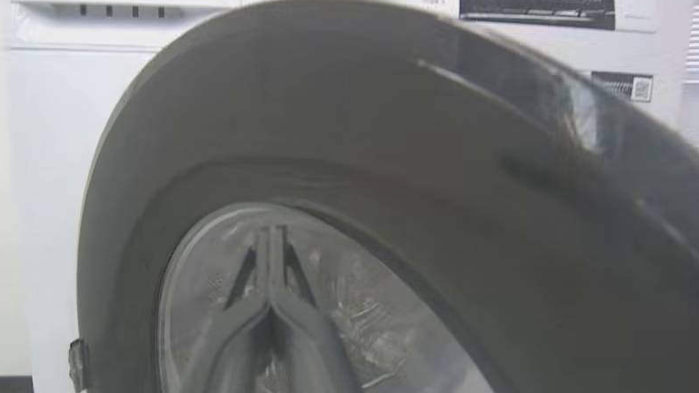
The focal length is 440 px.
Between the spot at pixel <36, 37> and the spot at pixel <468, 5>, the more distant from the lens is the spot at pixel <468, 5>.
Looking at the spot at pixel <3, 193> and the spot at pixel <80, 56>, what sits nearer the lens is the spot at pixel <80, 56>.
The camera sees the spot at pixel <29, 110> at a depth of 35.2cm.
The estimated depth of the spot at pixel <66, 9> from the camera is 35.2cm.
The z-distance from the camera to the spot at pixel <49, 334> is 37.8cm.
